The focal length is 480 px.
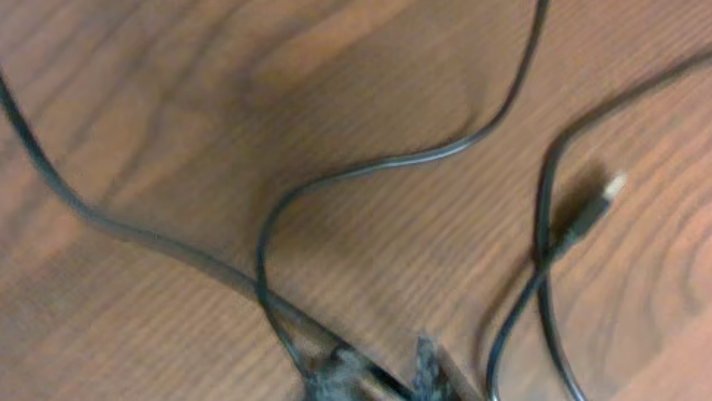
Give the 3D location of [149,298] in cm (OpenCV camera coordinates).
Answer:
(-7.9, 3.8, 18.3)

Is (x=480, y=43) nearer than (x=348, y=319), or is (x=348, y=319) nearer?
(x=348, y=319)

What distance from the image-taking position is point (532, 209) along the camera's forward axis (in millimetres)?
199

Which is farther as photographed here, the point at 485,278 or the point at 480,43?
the point at 480,43

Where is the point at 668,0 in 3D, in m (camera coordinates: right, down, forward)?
(0.148, -0.094, 0.223)

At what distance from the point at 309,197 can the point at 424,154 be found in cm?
5.2

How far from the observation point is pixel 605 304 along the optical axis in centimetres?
19.2

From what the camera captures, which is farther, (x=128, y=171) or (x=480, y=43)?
(x=480, y=43)

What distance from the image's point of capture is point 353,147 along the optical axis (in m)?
0.200

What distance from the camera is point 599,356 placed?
0.188 m

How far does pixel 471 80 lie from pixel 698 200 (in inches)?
4.44

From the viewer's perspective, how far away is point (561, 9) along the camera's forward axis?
0.219 metres

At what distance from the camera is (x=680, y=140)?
0.686 feet

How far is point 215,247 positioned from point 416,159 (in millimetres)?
89

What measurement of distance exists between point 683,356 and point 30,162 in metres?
0.276

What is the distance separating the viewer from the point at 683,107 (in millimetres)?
212

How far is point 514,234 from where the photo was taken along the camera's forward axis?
0.644 feet

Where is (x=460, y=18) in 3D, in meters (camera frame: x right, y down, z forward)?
(0.047, -0.081, 0.215)

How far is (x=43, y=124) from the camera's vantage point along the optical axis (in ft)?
0.638

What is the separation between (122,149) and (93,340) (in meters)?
0.075

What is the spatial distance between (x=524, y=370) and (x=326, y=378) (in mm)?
79
